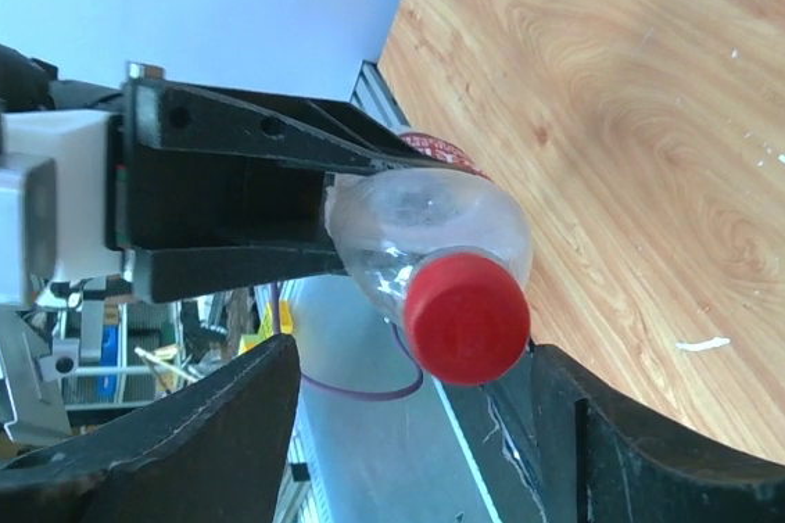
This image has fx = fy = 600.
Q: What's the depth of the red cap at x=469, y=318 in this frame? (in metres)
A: 0.140 metres.
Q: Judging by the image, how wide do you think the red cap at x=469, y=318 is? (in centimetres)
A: Somewhere near 2.9 centimetres.
